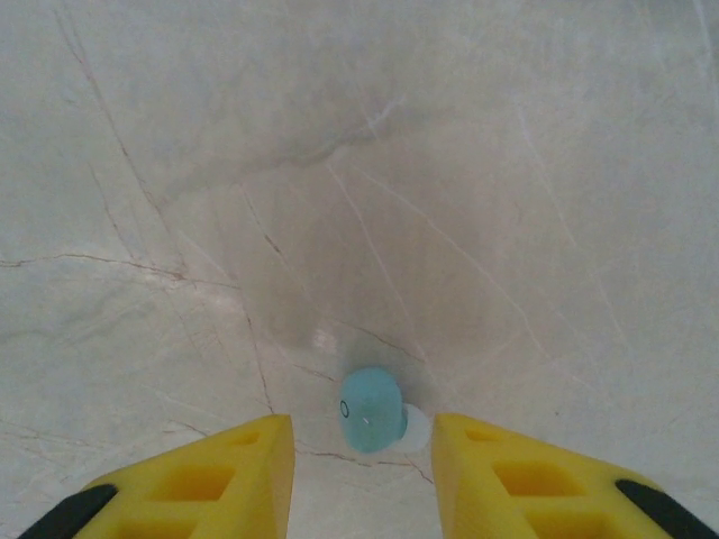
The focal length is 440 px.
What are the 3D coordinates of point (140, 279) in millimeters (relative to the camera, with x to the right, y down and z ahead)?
(-49, 2, 101)

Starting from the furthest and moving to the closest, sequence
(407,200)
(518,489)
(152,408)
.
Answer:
(152,408)
(407,200)
(518,489)

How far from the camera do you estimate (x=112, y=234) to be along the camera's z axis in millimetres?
96

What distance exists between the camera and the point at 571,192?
9.2 centimetres

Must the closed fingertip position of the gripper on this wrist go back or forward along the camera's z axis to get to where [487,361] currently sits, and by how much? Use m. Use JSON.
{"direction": "forward", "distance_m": 0.018}

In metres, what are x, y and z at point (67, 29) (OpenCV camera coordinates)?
(-0.052, -0.044, 0.079)

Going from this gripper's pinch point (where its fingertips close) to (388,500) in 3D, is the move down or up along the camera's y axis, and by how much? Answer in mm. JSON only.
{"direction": "down", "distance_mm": 34}

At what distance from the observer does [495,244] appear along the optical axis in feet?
0.32

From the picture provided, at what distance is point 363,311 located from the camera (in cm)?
10.5

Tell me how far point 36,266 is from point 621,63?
0.13 metres

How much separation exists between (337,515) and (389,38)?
0.430ft

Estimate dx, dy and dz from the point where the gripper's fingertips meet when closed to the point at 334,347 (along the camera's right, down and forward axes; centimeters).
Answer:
(-0.6, -1.6, 1.6)

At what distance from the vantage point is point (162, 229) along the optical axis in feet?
0.31

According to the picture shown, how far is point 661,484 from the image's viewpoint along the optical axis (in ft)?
0.43

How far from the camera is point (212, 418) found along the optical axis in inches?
4.68

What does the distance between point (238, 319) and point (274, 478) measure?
0.04 m

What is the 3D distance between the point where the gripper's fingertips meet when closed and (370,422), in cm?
1.0

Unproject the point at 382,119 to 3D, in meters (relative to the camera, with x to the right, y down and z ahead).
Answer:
(0.006, -0.030, 0.086)

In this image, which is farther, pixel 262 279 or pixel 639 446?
pixel 639 446

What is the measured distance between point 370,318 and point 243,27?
0.216 ft

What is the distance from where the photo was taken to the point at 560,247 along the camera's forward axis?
0.321ft

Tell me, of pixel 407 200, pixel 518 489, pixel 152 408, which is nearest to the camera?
pixel 518 489

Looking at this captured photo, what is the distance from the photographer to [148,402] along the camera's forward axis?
0.12 meters

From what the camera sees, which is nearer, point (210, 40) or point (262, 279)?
point (210, 40)

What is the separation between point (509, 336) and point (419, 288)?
26mm

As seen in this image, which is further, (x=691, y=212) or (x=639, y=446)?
(x=639, y=446)
